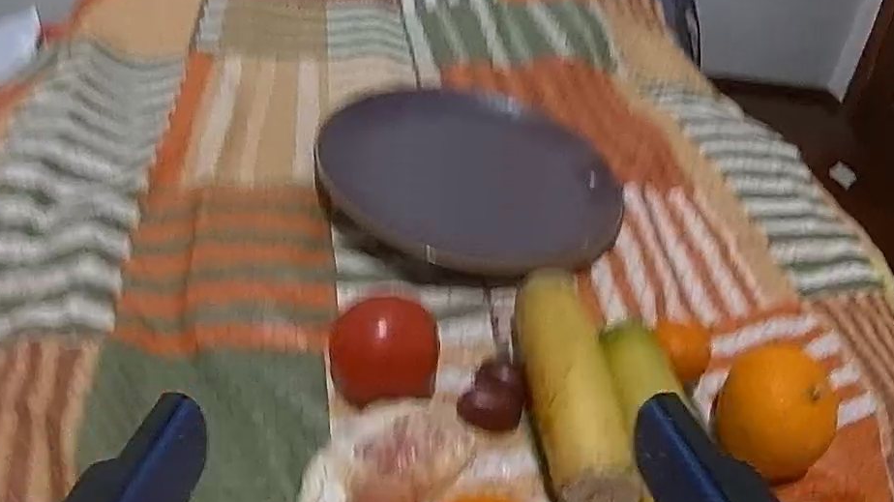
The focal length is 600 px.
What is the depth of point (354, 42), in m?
0.516
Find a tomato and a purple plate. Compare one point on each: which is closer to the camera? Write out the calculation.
Tomato: at (384, 349), depth ≈ 23.7 cm
Purple plate: at (470, 176), depth ≈ 37.4 cm
Comparison: 23.7 < 37.4
Answer: tomato
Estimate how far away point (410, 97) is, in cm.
41.7
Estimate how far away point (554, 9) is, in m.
0.576
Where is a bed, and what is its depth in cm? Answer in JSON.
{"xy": [244, 437], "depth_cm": 22.7}
